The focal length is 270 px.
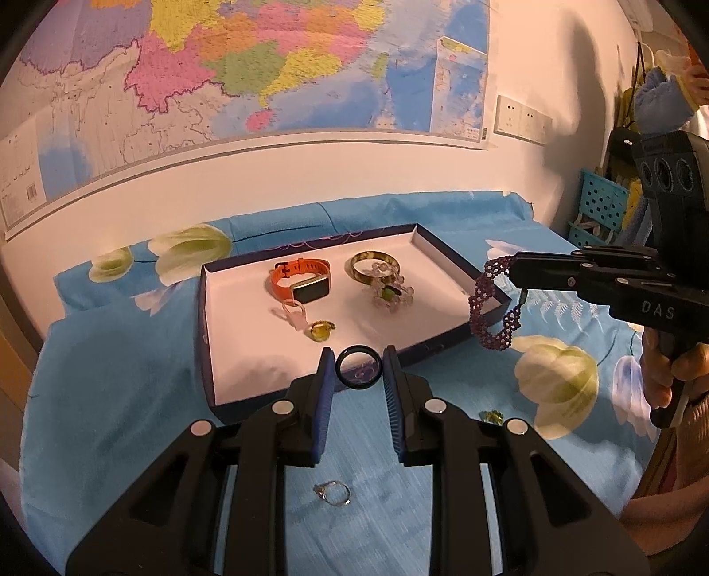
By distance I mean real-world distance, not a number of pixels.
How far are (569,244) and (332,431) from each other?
59.0 centimetres

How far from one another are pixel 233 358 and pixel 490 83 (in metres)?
0.613

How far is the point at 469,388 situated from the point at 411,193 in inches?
13.88

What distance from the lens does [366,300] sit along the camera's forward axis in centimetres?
29.2

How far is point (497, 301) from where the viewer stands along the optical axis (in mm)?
274

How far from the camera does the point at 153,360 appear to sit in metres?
0.202

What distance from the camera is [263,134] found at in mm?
305

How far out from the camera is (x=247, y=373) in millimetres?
209

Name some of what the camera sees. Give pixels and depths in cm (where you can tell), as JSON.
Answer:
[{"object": "black ring", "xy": [358, 367]}, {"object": "navy tray", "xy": [206, 346], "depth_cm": 20.1}, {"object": "purple beaded bracelet", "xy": [490, 306]}]

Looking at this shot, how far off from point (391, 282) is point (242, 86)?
1.030ft

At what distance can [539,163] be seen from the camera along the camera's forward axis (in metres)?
0.563

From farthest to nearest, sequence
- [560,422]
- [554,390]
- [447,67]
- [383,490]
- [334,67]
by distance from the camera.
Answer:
[447,67] > [334,67] > [554,390] > [560,422] > [383,490]

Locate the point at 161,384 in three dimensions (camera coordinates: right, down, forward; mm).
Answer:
(-174, 88, 184)

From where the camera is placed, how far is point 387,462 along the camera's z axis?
16.0cm

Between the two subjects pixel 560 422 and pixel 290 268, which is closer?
pixel 560 422

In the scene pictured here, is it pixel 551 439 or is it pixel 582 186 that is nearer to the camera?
pixel 551 439

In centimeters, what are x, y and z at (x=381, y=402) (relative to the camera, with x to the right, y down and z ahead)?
(1.9, 9.2, 20.0)

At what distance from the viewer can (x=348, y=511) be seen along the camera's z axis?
0.426 feet
